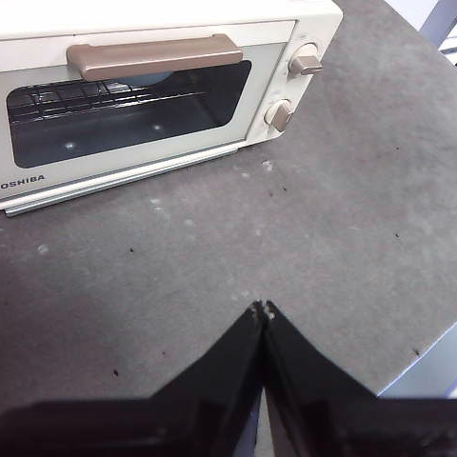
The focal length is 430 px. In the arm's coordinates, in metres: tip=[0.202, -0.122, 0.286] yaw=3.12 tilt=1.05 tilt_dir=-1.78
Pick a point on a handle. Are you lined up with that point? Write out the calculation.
Handle: pixel (135, 59)
Spot straight below the gripper: below the image
Error right in the image ≈ -0.070 m
Error up in the image ≈ 0.234 m
Image right, in the arm's axes = (cos(yaw), sin(yaw)) = (cos(3.12), sin(3.12)) = (-1.000, 0.022)
Image up, in the arm's axes = (-sin(yaw), cos(yaw)) = (-0.022, -1.000)
Move = error right × image right + error up × image up = -0.070 × (-1.000, 0.022) + 0.234 × (-0.022, -1.000) = (0.065, -0.236) m
New position = tip + move = (0.202, -0.122) + (0.065, -0.236) = (0.267, -0.358) m
Distance to move = √(0.065² + (-0.236)²) = 0.245 m
Lined up (within 0.02 m)? 0.245 ≥ 0.02, so no
